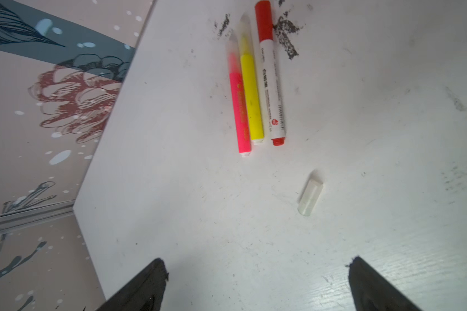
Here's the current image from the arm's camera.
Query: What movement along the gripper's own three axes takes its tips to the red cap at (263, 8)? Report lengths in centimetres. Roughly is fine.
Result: right by 0 cm, up by 14 cm, forward by 18 cm
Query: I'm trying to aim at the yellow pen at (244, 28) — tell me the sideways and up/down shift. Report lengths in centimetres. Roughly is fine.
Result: left by 2 cm, up by 12 cm
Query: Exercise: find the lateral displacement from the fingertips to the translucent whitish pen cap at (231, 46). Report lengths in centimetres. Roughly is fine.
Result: left by 3 cm
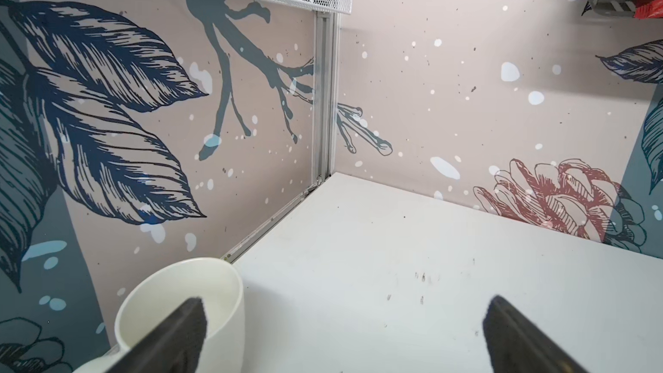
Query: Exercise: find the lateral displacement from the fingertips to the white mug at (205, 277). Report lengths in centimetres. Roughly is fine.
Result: left by 11 cm
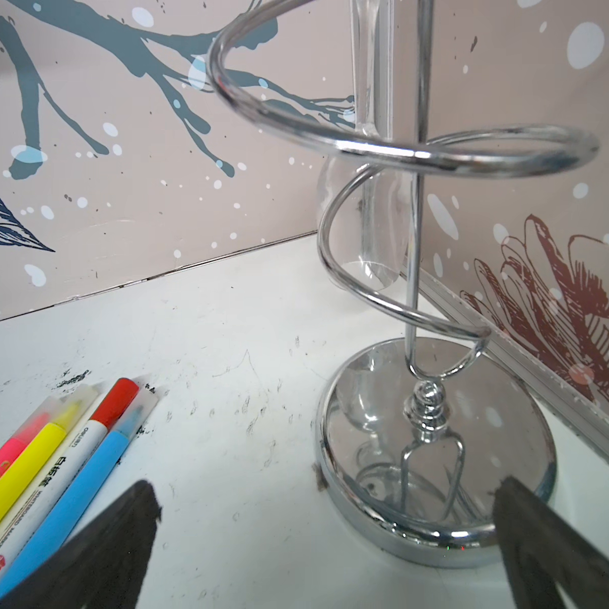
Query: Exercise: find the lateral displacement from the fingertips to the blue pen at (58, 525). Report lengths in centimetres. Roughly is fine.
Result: left by 16 cm
